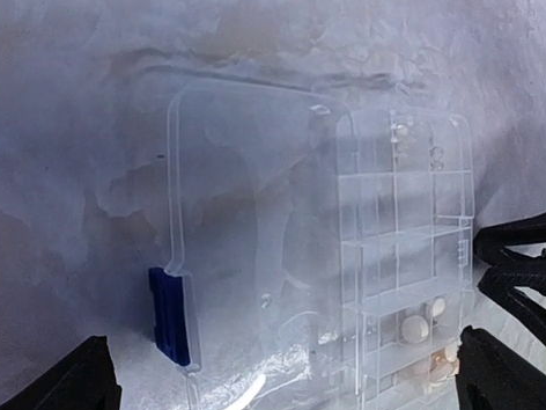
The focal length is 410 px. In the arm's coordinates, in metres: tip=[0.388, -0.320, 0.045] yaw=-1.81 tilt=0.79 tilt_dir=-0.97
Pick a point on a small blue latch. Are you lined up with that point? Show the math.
Small blue latch: pixel (170, 331)
Spot straight below the gripper: (223, 325)
Offset right in the picture ≈ -0.022 m
Offset up in the picture ≈ 0.005 m
Picture right, in the arm's axes = (cos(yaw), sin(yaw)) = (cos(-1.81), sin(-1.81)) = (-0.237, -0.972)
Picture up, in the arm's axes = (-sin(yaw), cos(yaw)) = (0.972, -0.237)
Move = offset right × picture right + offset up × picture up = -0.022 × (-0.237, -0.972) + 0.005 × (0.972, -0.237) = (0.010, 0.020) m
Goal = tip + move = (0.388, -0.320) + (0.010, 0.020) = (0.398, -0.300) m
Distance to move = √(0.010² + 0.020²) = 0.022 m
Lined up (within 0.02 m)? 0.022 ≥ 0.02, so no
